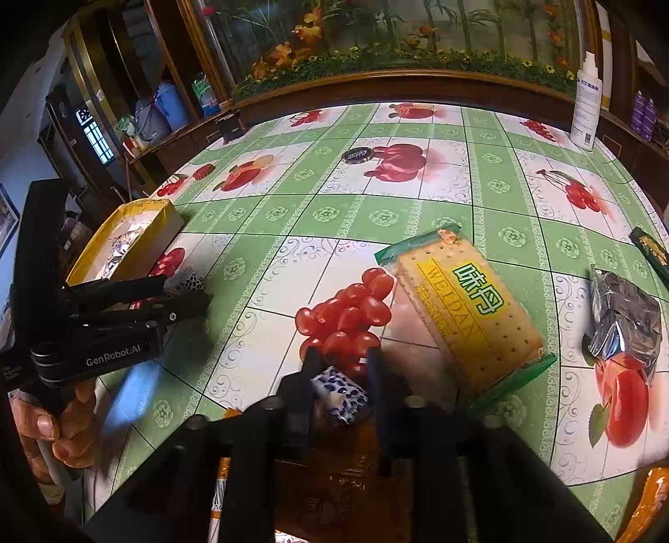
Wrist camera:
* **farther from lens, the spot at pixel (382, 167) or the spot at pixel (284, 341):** The spot at pixel (382, 167)
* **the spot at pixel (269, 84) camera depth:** 93 cm
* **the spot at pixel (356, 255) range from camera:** 18 cm
